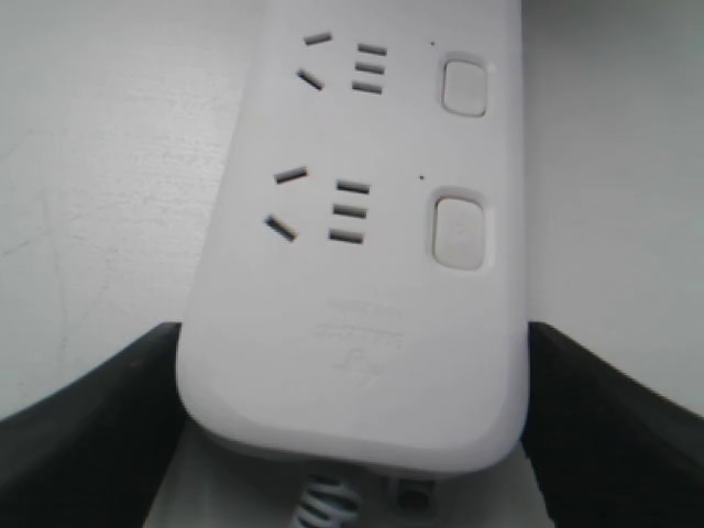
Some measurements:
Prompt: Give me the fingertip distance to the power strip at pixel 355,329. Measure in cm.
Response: My estimate: 1.8 cm.

